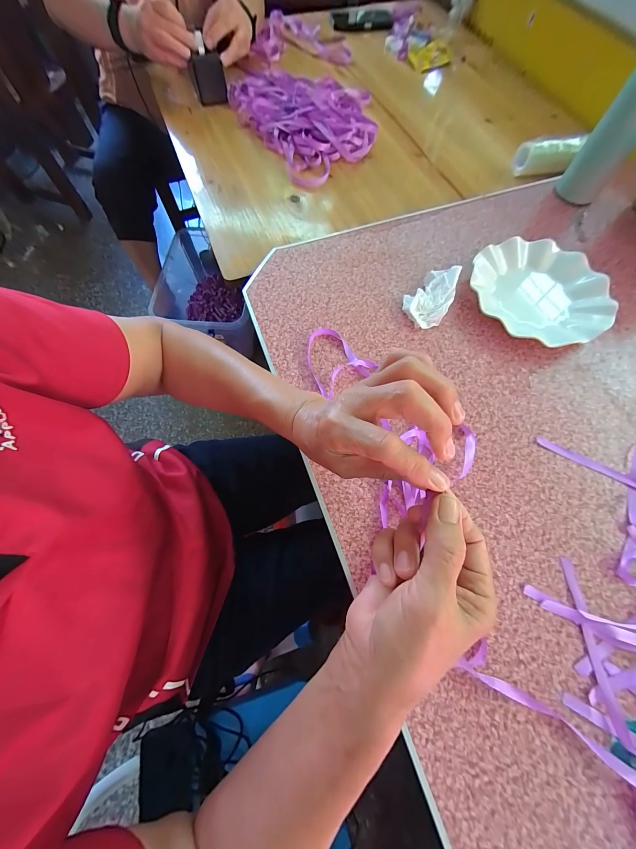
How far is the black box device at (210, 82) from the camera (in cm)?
63.1
